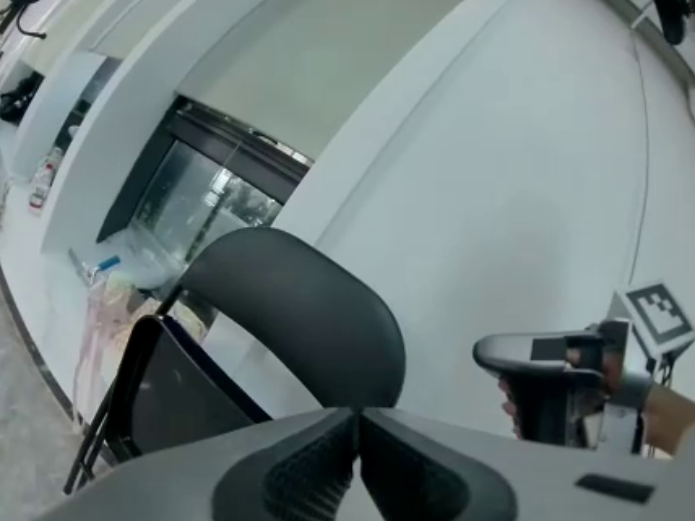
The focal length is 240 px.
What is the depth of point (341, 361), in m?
0.367
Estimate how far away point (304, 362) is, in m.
0.378
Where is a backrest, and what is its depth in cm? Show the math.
Location: (294, 299)
Opposite edges: (275, 355), (345, 271)
Size in pixels = sqrt((345 - 275)^2 + (355 - 271)^2) = 109 px
True size ≈ 18.2 cm
Distance from the camera = focal length * true size / size in pixels = 240 * 18.2 / 109 = 40.1 cm
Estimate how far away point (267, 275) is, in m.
0.411
